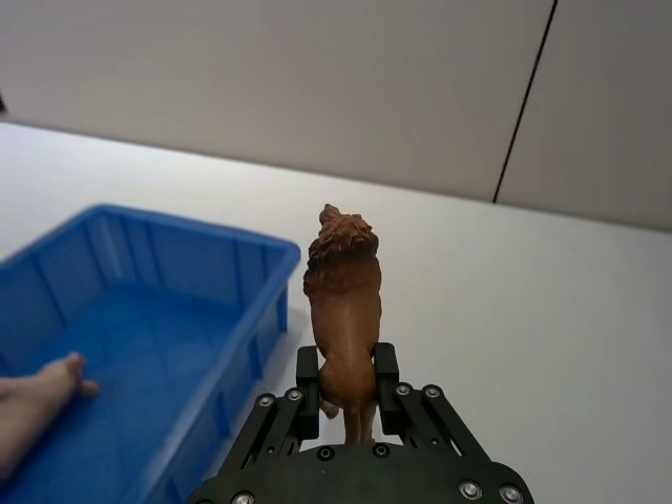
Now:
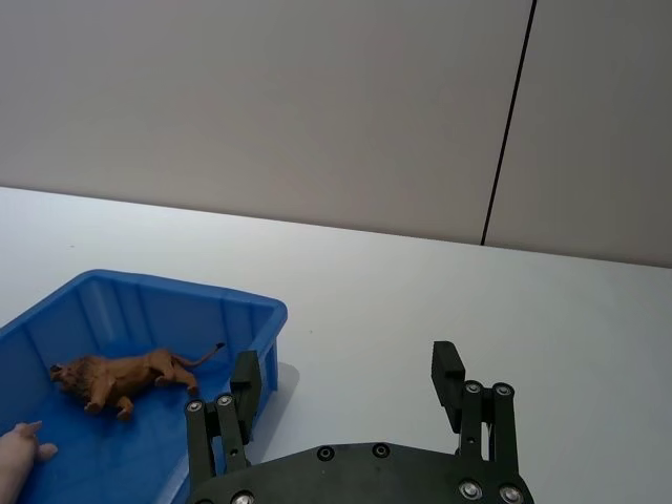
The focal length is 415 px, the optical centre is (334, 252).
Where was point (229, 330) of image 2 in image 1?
[240, 271]
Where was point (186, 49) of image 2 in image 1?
out of view
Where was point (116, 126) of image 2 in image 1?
[118, 59]
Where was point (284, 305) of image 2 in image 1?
[297, 247]
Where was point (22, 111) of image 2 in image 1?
[16, 37]
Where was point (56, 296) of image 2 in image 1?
[64, 228]
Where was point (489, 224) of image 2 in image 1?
[503, 180]
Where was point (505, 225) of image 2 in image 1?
[519, 183]
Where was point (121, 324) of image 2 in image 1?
[129, 262]
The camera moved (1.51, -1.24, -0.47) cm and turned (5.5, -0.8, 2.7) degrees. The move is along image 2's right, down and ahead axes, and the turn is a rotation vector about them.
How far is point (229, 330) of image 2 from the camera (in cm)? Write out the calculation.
In image 1: (240, 271)
Lens distortion: small
With the camera's turn undone = (240, 271) rotated by (-5.5, 0.8, -2.7) degrees = (247, 315)
Disparity in x = 247 - 229 = 18 px
Pixels from centre = 247 - 334 = -87 px
Depth = (focal length * move right - pixels from centre * move ahead) / disparity = (415 * 1.51 - (-87) * (-0.47)) / 18 = (626.65 - 40.89) / 18 = 585.76 / 18 = 32.5 cm
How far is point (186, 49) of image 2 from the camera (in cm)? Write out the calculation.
In image 1: out of view, so can't triangulate
Depth by eye: about 50.4 cm
